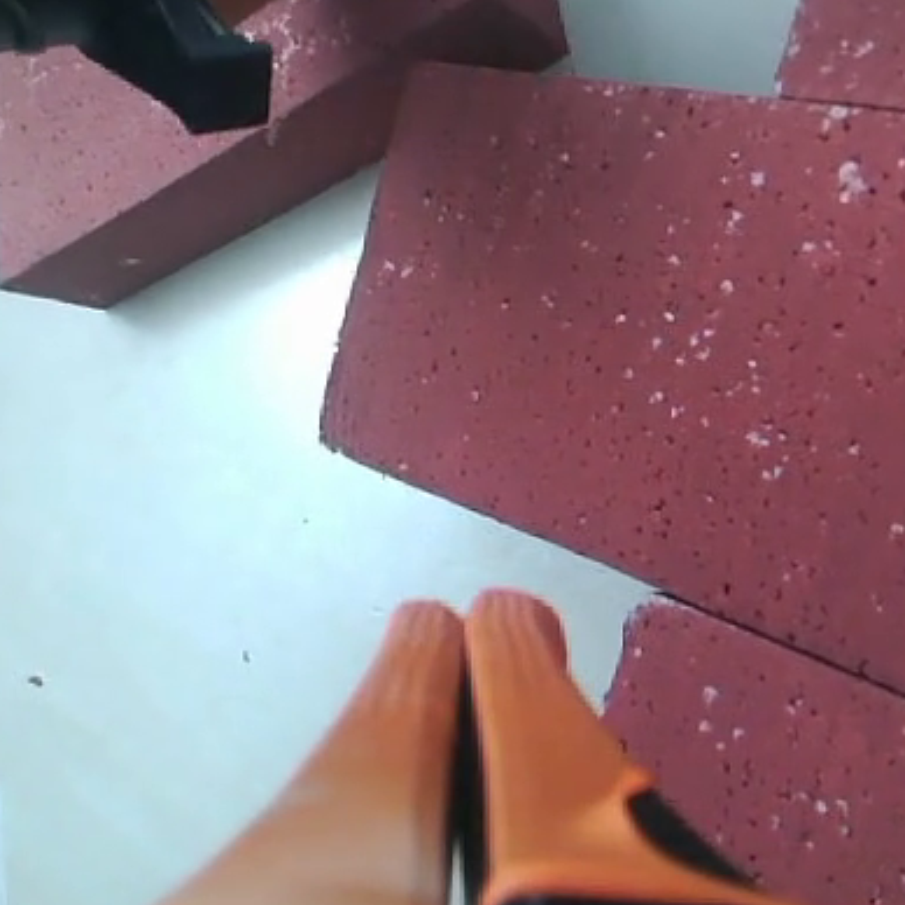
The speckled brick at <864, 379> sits 15.6 cm from the gripper's fingertips.
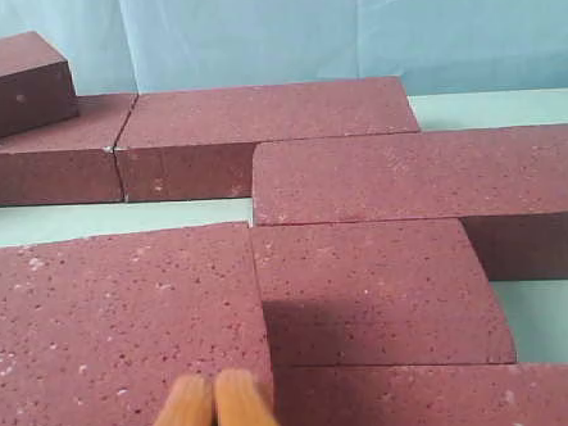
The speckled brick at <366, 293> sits 22.4 cm from the gripper's fingertips.
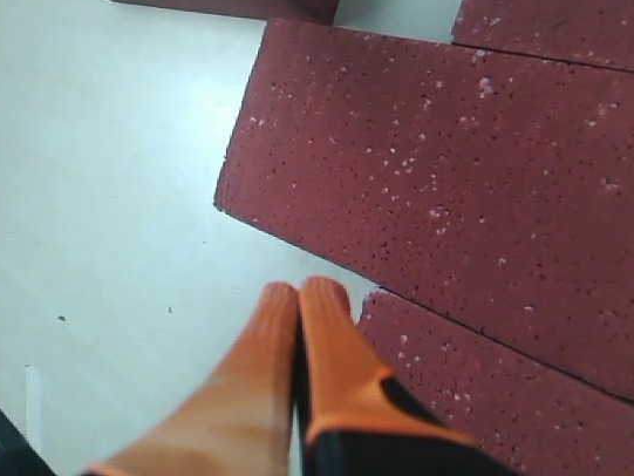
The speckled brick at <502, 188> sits 15.4 cm from the gripper's fingertips.
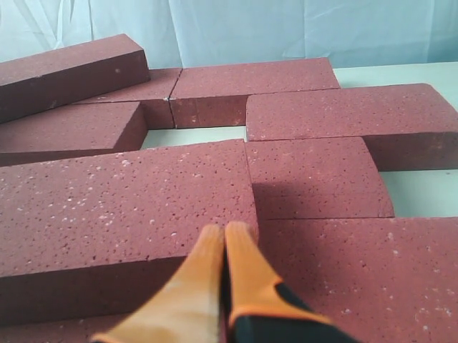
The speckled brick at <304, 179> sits 22.3 cm from the gripper's fingertips.
